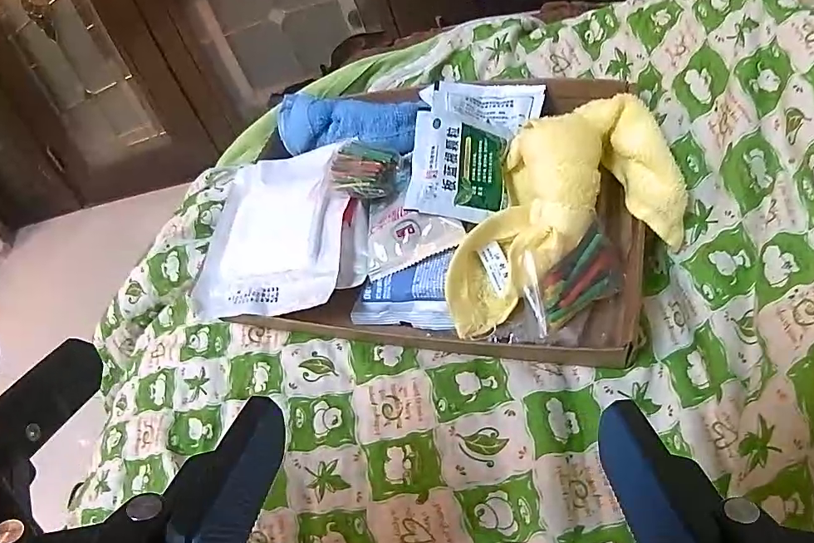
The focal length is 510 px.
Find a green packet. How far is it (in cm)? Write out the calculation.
Location: (457, 166)
Edge pixels: (411, 160), (503, 172)
Apparent size = √((503 − 411)² + (172 − 160)²) = 93 px
True size ≈ 6.0 cm
Distance = focal length × true size ÷ apparent size = 510 × 6.0 ÷ 93 = 32.9 cm
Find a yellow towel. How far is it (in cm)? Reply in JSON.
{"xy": [554, 159], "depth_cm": 28.3}
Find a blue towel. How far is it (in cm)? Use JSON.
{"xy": [310, 121], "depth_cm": 37.7}
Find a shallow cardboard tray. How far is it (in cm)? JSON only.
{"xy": [610, 339], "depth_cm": 27.1}
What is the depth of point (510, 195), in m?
0.32
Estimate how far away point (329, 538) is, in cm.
25.5
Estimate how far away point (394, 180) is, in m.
0.34
